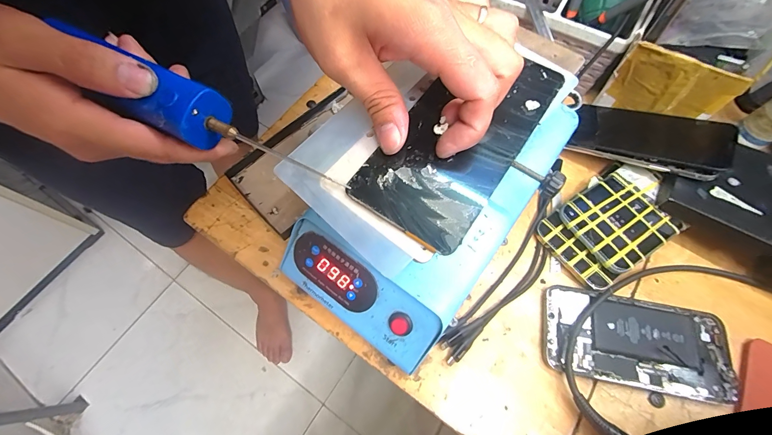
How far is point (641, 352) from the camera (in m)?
0.27
